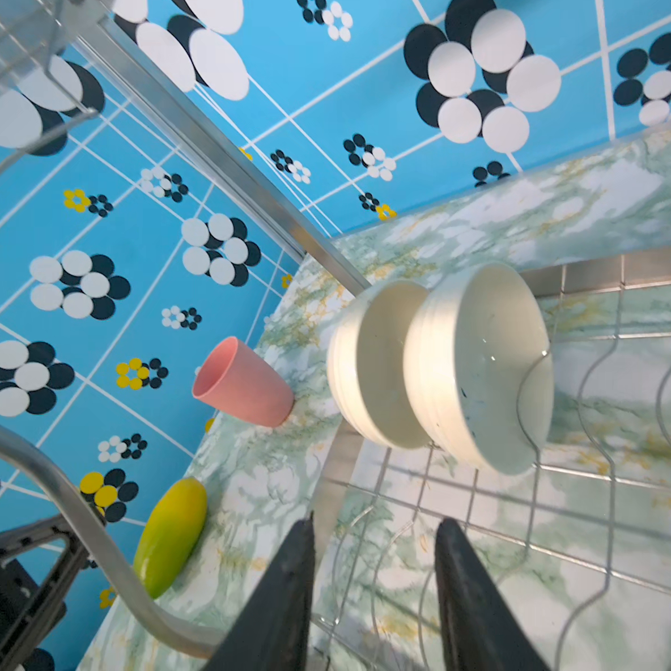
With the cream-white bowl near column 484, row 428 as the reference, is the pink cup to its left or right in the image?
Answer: left
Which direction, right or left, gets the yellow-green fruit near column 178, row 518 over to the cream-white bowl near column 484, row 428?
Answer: right
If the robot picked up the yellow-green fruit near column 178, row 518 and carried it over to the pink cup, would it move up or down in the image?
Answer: up
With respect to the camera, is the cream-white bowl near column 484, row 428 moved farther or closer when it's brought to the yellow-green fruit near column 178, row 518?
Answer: farther
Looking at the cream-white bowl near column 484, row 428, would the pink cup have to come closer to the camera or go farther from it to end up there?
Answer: closer
